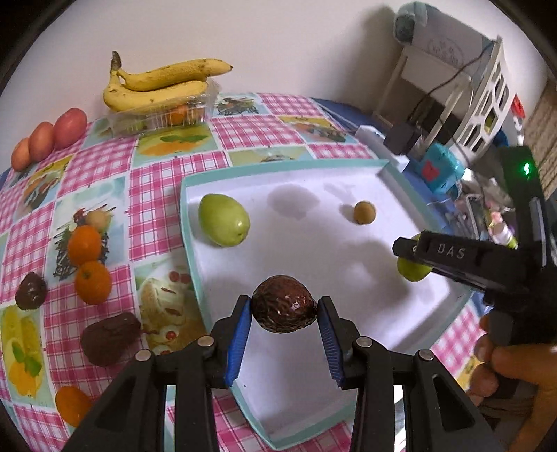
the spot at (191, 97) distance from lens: 9.3 inches.
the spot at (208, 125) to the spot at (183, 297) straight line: 10.6 inches.
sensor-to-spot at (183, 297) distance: 6.2 inches.
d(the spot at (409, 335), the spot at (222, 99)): 19.7 inches.
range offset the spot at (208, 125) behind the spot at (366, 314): 4.2 inches.
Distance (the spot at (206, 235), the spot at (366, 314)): 6.2 inches.
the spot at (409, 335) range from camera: 6.9 inches.
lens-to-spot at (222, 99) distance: 14.0 inches.
